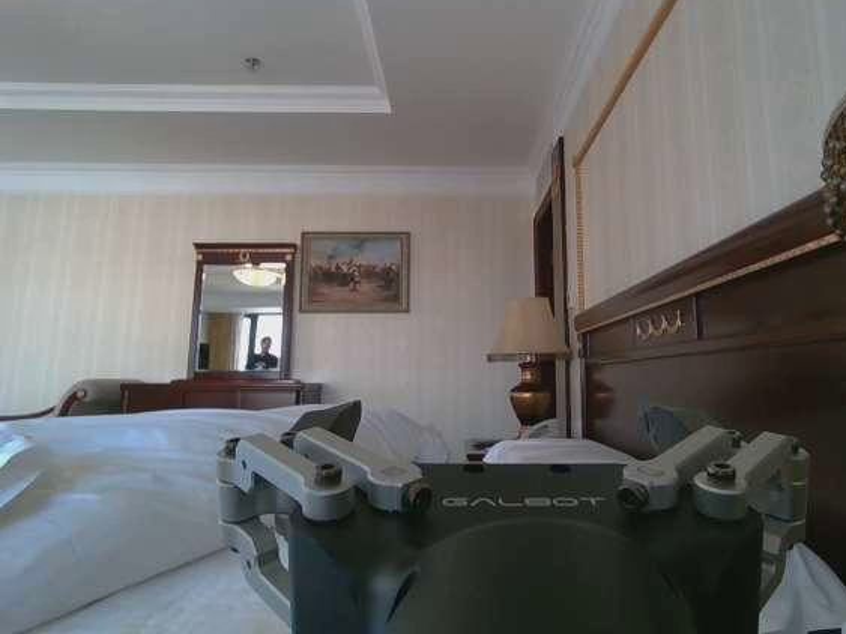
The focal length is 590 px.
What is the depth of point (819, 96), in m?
0.96
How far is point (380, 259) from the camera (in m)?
4.34
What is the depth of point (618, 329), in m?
2.00
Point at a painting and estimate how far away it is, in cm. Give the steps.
Pixel: (352, 272)
Opposite edges: (301, 271), (409, 271)
Apparent size = 409 - 301 = 108 px
True size ≈ 78.8 cm
Distance = focal length * true size / apparent size = 590 * 78.8 / 108 = 430.5 cm
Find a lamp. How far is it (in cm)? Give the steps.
Pixel: (529, 340)
Opposite edges: (508, 305), (548, 405)
Apparent size = sqrt((548 - 508)^2 + (405 - 305)^2) = 108 px
True size ≈ 53.5 cm
Distance = focal length * true size / apparent size = 590 * 53.5 / 108 = 292.3 cm
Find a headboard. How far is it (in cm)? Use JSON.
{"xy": [779, 332], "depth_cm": 100.2}
